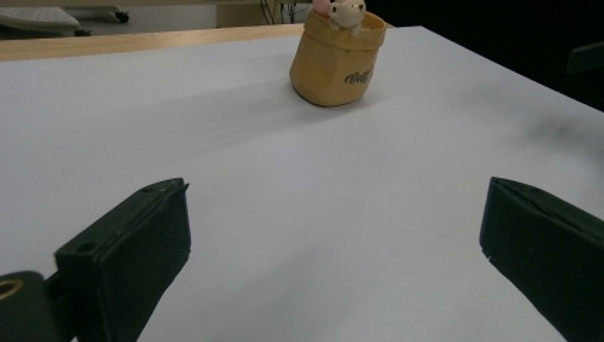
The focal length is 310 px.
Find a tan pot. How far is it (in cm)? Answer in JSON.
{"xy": [334, 60], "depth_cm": 27.7}
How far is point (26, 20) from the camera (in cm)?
135.1
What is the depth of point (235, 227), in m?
0.187
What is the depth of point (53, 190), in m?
0.182
